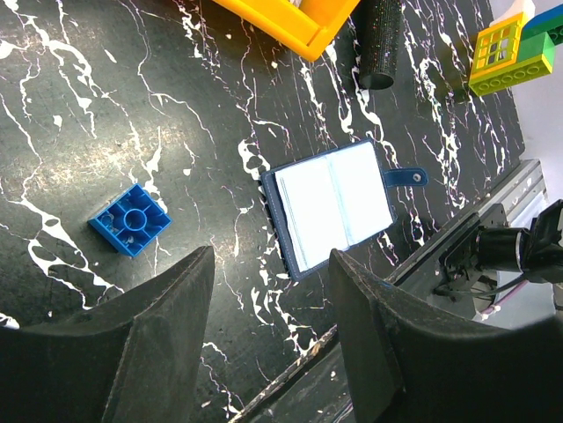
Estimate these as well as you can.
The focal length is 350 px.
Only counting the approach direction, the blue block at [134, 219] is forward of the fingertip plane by 5.0cm.
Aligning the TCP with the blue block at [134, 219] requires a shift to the left.
